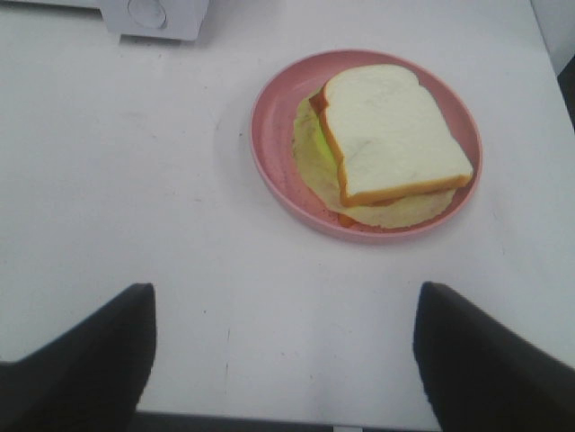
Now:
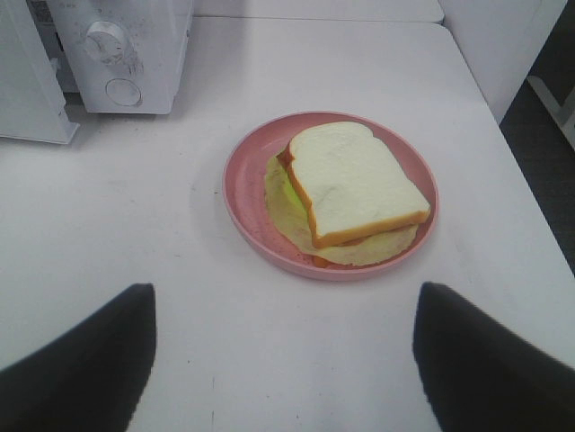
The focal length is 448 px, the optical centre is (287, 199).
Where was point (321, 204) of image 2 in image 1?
[353, 160]
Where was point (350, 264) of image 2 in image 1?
[378, 225]
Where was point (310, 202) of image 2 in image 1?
[342, 156]
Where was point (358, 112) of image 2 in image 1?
[402, 53]
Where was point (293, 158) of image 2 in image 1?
[327, 104]
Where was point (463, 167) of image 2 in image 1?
[512, 126]
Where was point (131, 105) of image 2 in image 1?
[155, 28]
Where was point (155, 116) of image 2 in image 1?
[181, 42]
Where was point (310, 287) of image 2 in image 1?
[333, 245]
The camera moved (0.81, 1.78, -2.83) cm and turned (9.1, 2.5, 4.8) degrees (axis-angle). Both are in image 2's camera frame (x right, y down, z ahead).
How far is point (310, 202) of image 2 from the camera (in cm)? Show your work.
In image 1: (342, 156)
Lens distortion: small
Without the rotation = (342, 156) rotated by (-9.1, -2.5, -4.8) degrees = (321, 224)
Parallax in y = 224 − 202 = 22 px
Pixels from centre = 224 − 199 = 25 px
Depth = (focal length × move down − pixels from centre × move ahead) ÷ parallax = (448 × 1.78 − 25 × (-2.83)) ÷ 22 = (797.44 − (-70.75)) ÷ 22 = 868.19 ÷ 22 = 39.5 cm
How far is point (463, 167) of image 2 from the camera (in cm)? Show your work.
In image 1: (512, 126)
Lens distortion: small
Without the rotation = (512, 126) rotated by (-9.1, -2.5, -4.8) degrees = (481, 181)
Parallax in x = 481 − 463 = 18 px
Pixels from centre = 481 − 287 = 194 px
Depth = (focal length × move right − pixels from centre × move ahead) ÷ parallax = (448 × 0.81 − 194 × (-2.83)) ÷ 18 = (362.88 − (-549.02)) ÷ 18 = 911.9 ÷ 18 = 50.7 cm
